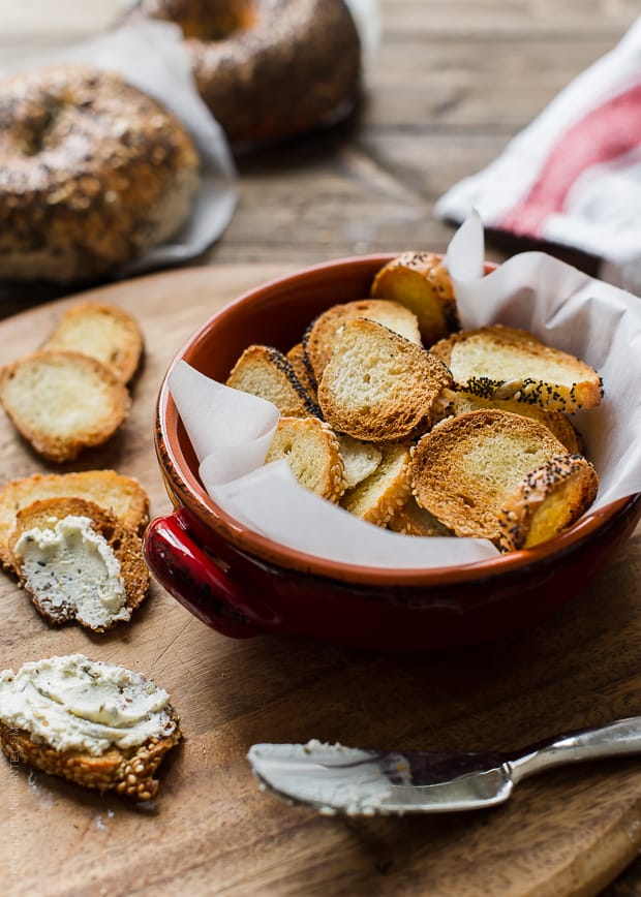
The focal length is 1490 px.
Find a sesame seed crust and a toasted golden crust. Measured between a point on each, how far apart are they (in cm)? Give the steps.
Sesame seed crust: pixel (547, 501), depth ≈ 43.7 cm
Toasted golden crust: pixel (518, 370), depth ≈ 50.0 cm
Offset across the image ≈ 4.2 cm
Depth offset = 50.0 - 43.7 = 6.3 cm
Distance = sqrt(offset across the image^2 + depth offset^2) = sqrt(4.2^2 + 6.3^2) = 7.6 cm
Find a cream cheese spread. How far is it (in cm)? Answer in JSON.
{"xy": [327, 776], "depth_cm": 43.0}
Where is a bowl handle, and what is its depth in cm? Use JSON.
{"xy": [200, 580], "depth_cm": 45.8}
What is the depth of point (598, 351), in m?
0.512
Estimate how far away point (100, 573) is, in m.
0.511
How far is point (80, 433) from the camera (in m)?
0.573
